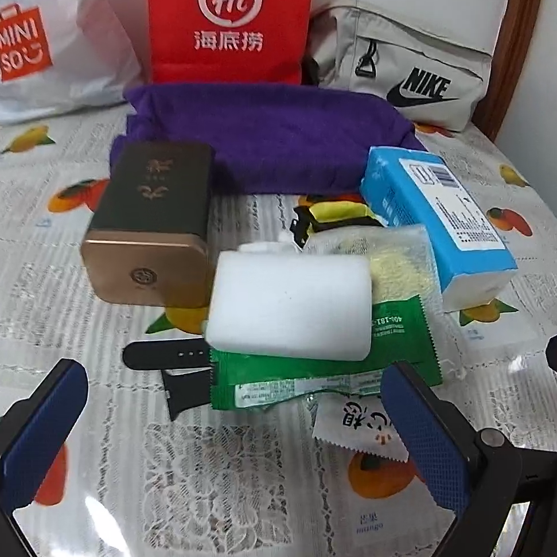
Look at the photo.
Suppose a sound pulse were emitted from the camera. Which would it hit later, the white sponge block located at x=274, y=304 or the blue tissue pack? The blue tissue pack
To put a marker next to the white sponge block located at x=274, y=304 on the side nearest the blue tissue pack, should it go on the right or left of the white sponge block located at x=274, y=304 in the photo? Right
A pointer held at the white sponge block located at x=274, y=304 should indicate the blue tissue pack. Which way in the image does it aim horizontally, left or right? Right
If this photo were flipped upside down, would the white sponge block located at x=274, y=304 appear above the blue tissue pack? Yes
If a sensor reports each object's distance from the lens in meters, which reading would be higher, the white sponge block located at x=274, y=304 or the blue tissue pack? The blue tissue pack
